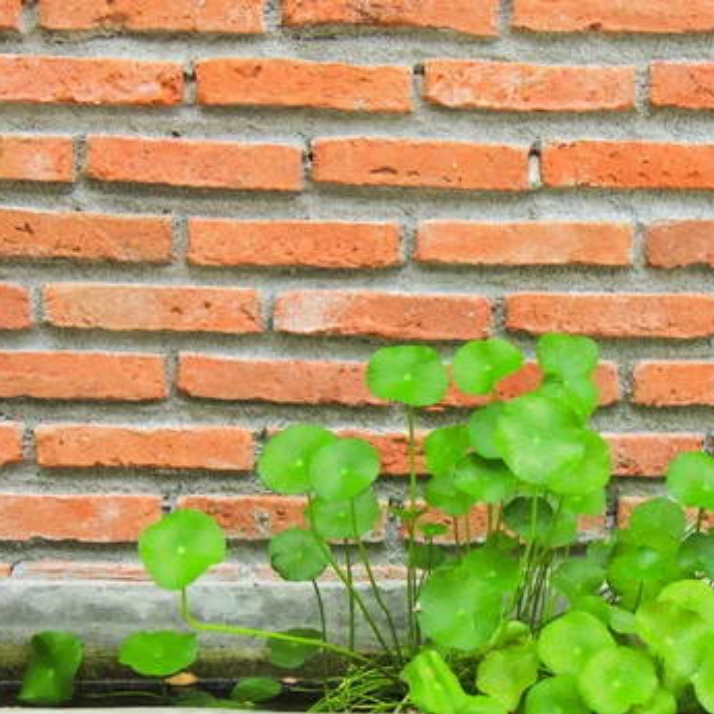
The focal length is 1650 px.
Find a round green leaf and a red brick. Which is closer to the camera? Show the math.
Round green leaf: pixel (181, 549), depth ≈ 102.4 cm
Red brick: pixel (69, 81), depth ≈ 117.9 cm
Comparison: 102.4 < 117.9
Closer: round green leaf
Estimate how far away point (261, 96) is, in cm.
118.4
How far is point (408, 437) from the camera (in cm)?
122.1
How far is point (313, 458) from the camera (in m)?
1.06
